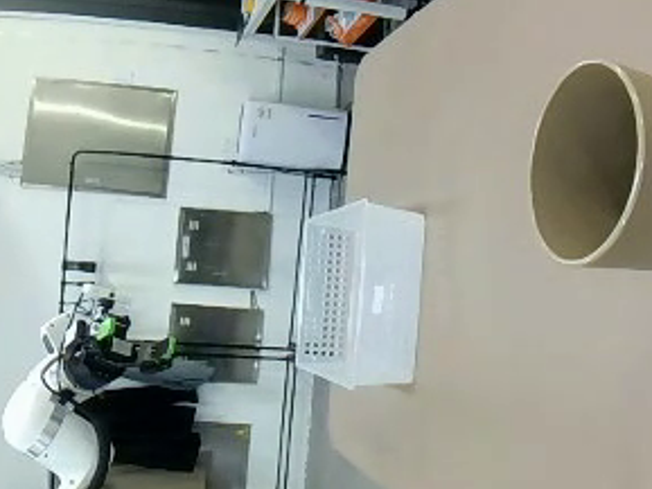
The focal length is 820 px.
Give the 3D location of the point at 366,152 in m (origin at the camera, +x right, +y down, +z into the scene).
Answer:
(0.058, -0.133, 1.167)

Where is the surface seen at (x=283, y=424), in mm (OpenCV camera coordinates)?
(-225, 948, 4234)

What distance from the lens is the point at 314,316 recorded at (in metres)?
1.131

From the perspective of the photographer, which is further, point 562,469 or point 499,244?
point 499,244

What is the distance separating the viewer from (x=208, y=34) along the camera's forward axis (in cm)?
429.8

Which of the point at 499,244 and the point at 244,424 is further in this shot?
the point at 244,424

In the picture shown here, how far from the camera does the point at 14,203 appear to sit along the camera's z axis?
402.9cm

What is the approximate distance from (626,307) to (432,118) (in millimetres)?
444

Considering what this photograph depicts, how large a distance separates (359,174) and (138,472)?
3.153 metres

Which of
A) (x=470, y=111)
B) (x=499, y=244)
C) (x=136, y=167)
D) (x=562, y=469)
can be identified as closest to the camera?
(x=562, y=469)

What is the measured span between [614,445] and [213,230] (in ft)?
12.471

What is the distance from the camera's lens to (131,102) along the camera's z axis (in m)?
4.184

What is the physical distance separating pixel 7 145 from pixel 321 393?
2.101 m

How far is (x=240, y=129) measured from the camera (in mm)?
4294

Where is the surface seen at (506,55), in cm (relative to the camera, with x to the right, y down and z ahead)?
(17.1, -18.3, 75.6)

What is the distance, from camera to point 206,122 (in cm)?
426.4

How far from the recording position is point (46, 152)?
4.077m

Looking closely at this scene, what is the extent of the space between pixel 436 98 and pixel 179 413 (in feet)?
10.974

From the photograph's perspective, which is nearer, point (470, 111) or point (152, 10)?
point (470, 111)

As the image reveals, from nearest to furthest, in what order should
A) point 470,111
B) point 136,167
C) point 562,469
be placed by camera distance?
point 562,469
point 470,111
point 136,167

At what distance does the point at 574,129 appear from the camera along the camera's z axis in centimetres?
36.2

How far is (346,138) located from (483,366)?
3.649 meters

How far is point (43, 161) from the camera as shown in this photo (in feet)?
13.357
